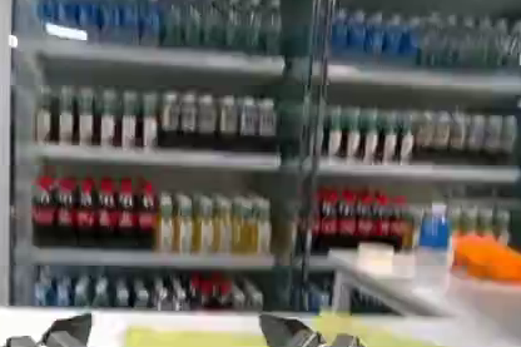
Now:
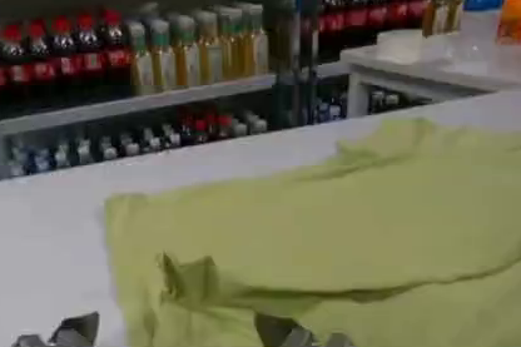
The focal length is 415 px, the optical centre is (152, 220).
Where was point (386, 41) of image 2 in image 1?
[365, 250]
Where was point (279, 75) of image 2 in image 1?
[278, 260]
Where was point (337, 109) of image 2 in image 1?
[326, 296]
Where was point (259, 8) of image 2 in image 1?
[267, 202]
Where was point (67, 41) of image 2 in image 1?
[108, 200]
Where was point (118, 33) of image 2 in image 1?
[150, 201]
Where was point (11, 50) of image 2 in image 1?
[64, 197]
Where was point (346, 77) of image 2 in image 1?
[337, 270]
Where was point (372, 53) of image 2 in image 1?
[354, 259]
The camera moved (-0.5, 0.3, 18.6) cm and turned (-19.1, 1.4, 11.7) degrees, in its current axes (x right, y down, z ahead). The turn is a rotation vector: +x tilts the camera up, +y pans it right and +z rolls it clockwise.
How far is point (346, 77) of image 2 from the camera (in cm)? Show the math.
Same point in image 1: (337, 270)
Lens distortion: small
Corrected for the turn = (337, 270) rotated by (19.1, -1.4, -11.7) degrees = (322, 92)
Disparity in x = 322 - 346 = -24 px
Pixels from centre = 322 - 152 = 170 px
Depth = (focal length * move right - pixels from centre * move ahead) / disparity = (415 * (-0.5) - 170 * 18.6) / (-24) = (-207.5 - 3162) / (-24) = -3369.5 / (-24) = 140.4 cm
